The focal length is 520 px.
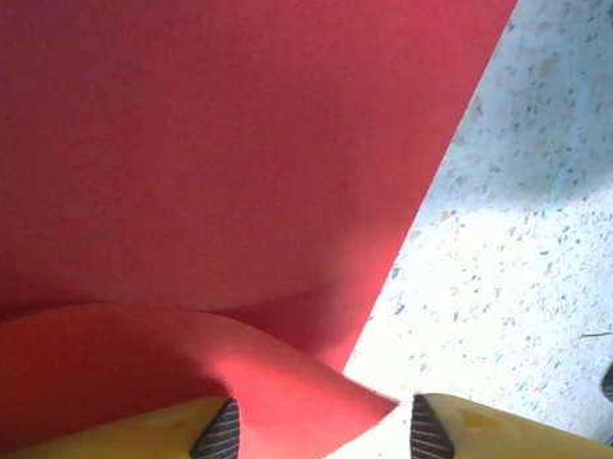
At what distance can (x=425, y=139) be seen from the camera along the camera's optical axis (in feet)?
0.317

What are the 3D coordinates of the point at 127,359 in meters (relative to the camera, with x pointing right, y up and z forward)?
(-0.025, -0.018, 0.072)

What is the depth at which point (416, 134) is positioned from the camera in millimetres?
94

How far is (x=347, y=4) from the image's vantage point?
73 mm

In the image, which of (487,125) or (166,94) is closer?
(166,94)

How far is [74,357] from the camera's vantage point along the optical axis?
6.7 cm

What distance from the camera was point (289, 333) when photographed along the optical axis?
3.74 inches

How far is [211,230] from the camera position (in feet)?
0.243

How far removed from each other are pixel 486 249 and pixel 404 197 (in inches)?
1.65

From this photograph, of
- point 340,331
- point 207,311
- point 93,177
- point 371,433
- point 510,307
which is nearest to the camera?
point 93,177

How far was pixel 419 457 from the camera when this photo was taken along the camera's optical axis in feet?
0.282

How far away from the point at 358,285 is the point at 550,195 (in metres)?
0.072

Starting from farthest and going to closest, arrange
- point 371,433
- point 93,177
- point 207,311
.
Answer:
point 371,433
point 207,311
point 93,177

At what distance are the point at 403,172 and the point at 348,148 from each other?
0.016m

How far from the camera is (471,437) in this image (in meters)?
0.071

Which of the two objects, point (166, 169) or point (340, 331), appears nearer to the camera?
point (166, 169)

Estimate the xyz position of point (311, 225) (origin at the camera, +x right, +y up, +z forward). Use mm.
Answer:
(1, 1, 87)

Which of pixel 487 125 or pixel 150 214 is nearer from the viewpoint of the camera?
pixel 150 214

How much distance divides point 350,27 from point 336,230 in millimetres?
34

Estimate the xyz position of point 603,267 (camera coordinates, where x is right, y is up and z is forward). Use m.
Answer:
(0.116, -0.015, 0.198)

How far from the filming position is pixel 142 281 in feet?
0.228

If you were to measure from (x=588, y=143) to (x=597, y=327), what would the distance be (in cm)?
12.1

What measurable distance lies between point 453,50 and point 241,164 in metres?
0.046
